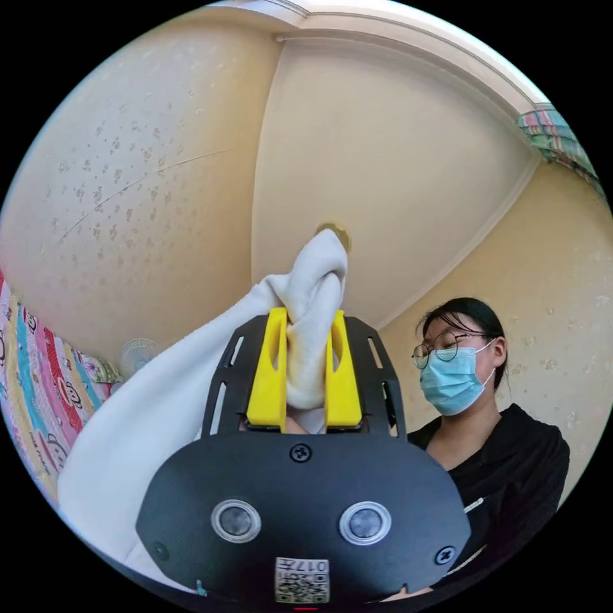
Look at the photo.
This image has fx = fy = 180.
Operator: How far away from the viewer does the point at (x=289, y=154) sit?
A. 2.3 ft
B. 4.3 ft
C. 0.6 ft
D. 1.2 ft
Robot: B
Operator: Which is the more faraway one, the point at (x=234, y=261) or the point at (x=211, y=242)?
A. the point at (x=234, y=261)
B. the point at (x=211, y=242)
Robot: A
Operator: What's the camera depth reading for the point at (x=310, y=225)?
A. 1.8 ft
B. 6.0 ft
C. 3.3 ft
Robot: B
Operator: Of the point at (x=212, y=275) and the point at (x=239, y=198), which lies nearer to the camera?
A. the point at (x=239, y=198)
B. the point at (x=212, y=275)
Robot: A
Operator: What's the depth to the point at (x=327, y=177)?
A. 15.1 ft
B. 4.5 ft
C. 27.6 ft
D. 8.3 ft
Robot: B
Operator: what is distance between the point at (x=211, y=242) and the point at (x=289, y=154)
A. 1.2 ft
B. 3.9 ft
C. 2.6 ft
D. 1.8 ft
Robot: B
